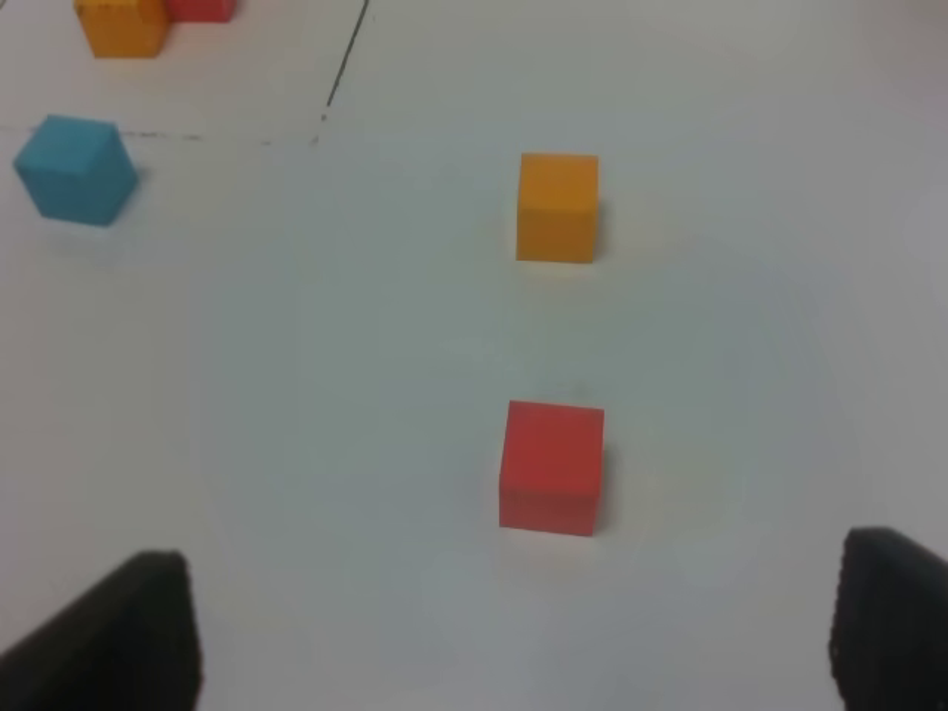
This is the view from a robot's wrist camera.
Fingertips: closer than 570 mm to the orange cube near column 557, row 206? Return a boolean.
True
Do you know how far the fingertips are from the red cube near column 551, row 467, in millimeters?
The gap is 214 mm.
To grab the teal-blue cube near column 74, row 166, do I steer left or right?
Going by the photo, left.
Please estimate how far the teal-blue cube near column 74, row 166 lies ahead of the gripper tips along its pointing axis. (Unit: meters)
Approximately 0.332 m.
